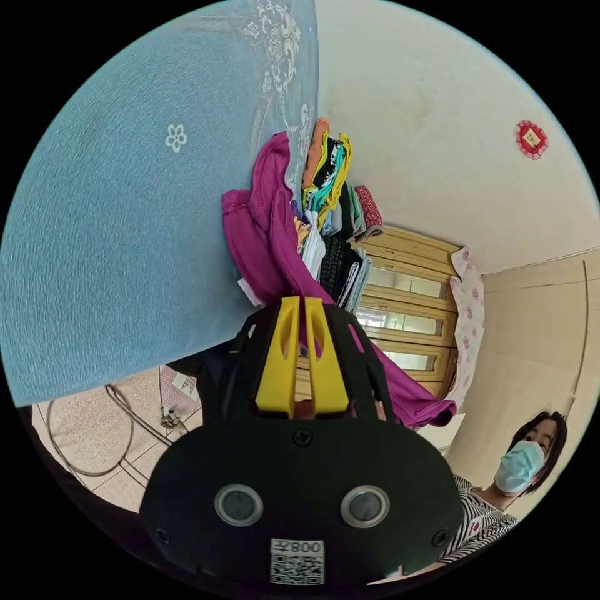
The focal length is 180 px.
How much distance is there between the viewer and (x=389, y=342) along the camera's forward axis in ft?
6.18

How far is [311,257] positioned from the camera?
63.8cm

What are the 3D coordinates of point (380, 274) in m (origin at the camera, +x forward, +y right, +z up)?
(1.882, 0.898, 0.355)

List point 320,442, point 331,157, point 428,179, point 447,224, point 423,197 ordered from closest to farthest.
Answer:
point 320,442, point 331,157, point 428,179, point 423,197, point 447,224

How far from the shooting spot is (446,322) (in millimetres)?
1761

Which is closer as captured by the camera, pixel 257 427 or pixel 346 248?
pixel 257 427

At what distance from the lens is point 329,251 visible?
1.12 m

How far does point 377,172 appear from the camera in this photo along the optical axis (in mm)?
1077

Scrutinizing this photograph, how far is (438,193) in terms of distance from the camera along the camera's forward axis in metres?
1.06

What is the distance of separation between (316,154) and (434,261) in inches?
75.92

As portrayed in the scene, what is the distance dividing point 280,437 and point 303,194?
33.09 inches

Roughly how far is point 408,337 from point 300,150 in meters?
2.09

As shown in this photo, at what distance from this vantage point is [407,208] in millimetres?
1440

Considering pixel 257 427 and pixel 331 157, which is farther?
pixel 331 157

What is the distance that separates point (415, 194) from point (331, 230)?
920 mm

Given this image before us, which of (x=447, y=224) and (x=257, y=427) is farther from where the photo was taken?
(x=447, y=224)

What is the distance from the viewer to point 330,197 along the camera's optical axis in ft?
2.20

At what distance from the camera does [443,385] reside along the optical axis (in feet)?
5.56

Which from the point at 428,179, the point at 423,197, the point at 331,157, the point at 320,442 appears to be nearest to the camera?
the point at 320,442

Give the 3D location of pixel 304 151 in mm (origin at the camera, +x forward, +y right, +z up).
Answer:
(565, 7, 641)

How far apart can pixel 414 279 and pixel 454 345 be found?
3.348ft

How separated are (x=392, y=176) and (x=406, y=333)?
1656 mm

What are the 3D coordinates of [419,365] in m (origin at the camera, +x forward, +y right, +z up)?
(1.836, 1.453, -0.741)
